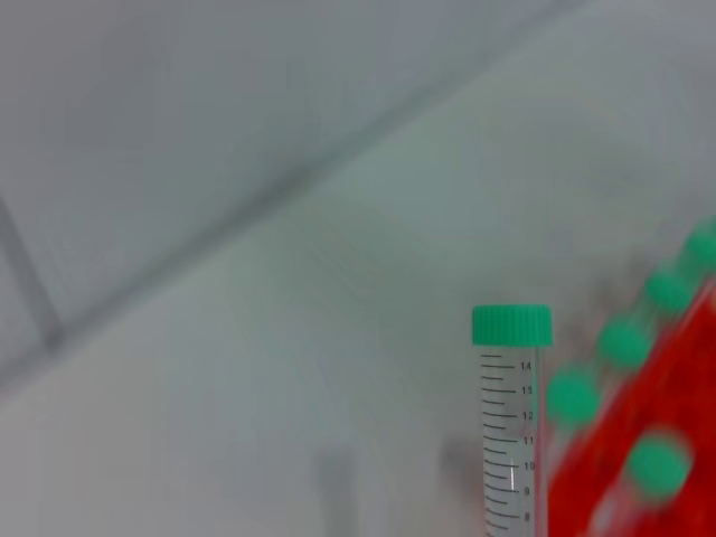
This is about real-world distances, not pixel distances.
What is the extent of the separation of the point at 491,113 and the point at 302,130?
143mm

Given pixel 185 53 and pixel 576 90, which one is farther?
pixel 576 90

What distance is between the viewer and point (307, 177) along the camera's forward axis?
0.460 meters

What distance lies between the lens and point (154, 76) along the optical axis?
34.8 cm

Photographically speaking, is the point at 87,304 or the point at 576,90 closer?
the point at 87,304

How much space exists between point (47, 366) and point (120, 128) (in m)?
0.135

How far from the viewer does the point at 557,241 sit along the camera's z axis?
1.444 ft

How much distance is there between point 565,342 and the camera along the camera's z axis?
0.396m

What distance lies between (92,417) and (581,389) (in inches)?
9.72

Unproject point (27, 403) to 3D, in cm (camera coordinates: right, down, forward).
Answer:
(-16.9, 6.9, 36.1)

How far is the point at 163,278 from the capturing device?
409mm

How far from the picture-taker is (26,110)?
0.308 m

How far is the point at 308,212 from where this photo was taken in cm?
44.3

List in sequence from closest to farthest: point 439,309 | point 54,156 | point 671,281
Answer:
1. point 671,281
2. point 54,156
3. point 439,309

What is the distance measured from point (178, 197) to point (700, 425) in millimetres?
308

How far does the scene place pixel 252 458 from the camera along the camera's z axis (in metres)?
0.350

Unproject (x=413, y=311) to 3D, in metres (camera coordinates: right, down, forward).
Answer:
(0.037, 0.024, 0.405)

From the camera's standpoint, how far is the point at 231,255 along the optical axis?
0.421 metres

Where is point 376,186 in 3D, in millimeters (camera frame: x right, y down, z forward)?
(18, -58, 458)

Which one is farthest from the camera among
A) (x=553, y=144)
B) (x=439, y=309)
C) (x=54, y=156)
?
(x=553, y=144)

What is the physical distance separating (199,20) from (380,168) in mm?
165

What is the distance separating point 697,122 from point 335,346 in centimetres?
32.9

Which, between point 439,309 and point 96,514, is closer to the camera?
point 96,514
